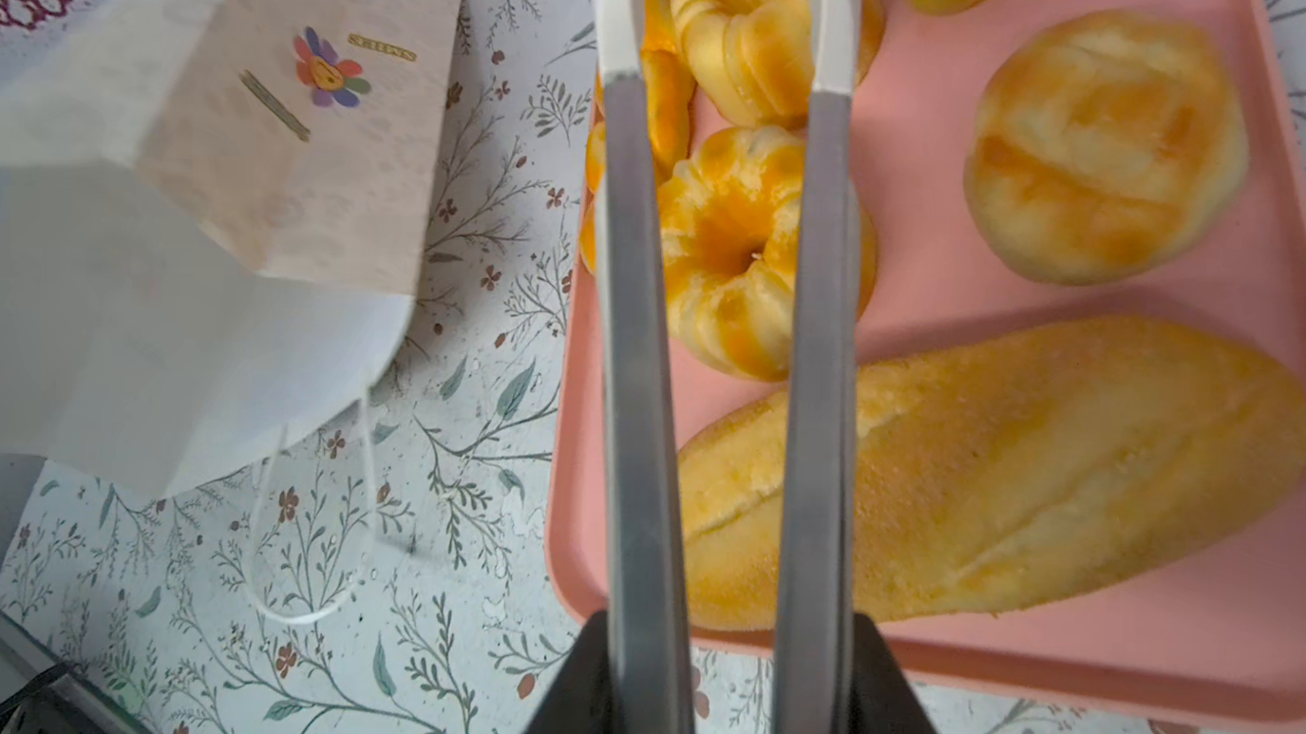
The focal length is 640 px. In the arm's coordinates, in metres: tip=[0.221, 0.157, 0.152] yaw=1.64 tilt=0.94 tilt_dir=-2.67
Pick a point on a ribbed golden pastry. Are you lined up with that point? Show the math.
Ribbed golden pastry: at (1104, 176)
Going straight down, the gripper lands at: (727, 650)
Offset right in the image ≈ 0.069 m
Offset up in the image ≈ 0.104 m
Image right, in the arm's axes = (cos(yaw), sin(yaw)) = (cos(1.64), sin(1.64)) = (-0.069, 0.998)
Image up, in the arm's axes = (-sin(yaw), cos(yaw)) = (-0.998, -0.069)
Move = offset right × image right + offset up × image up = 0.069 × (-0.069, 0.998) + 0.104 × (-0.998, -0.069) = (-0.109, 0.062) m
Goal = tip + move = (0.221, 0.157) + (-0.109, 0.062) = (0.112, 0.219) m
Distance to move = √((-0.109)² + 0.062²) = 0.125 m
Lined up (within 0.02 m)? 0.125 ≥ 0.02, so no
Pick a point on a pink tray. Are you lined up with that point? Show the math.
Pink tray: at (1249, 639)
Going straight down, the gripper lands at: (727, 650)
Offset right in the image ≈ 0.084 m
Offset up in the image ≈ -0.009 m
Image right, in the arm's axes = (cos(yaw), sin(yaw)) = (cos(1.64), sin(1.64)) = (-0.069, 0.998)
Image up, in the arm's axes = (-sin(yaw), cos(yaw)) = (-0.998, -0.069)
Move = offset right × image right + offset up × image up = 0.084 × (-0.069, 0.998) + (-0.009) × (-0.998, -0.069) = (0.003, 0.084) m
Goal = tip + move = (0.221, 0.157) + (0.003, 0.084) = (0.224, 0.241) m
Distance to move = √(0.003² + 0.084²) = 0.084 m
Lined up (within 0.02 m)? 0.084 ≥ 0.02, so no
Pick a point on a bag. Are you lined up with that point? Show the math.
Bag: at (268, 124)
Going straight down, the gripper lands at: (727, 650)
Offset right in the image ≈ -0.215 m
Offset up in the image ≈ 0.163 m
Image right, in the arm's axes = (cos(yaw), sin(yaw)) = (cos(1.64), sin(1.64)) = (-0.069, 0.998)
Image up, in the arm's axes = (-sin(yaw), cos(yaw)) = (-0.998, -0.069)
Move = offset right × image right + offset up × image up = -0.215 × (-0.069, 0.998) + 0.163 × (-0.998, -0.069) = (-0.148, -0.226) m
Goal = tip + move = (0.221, 0.157) + (-0.148, -0.226) = (0.073, -0.069) m
Distance to move = √((-0.148)² + (-0.226)²) = 0.270 m
Lined up (within 0.02 m)? 0.270 ≥ 0.02, so no
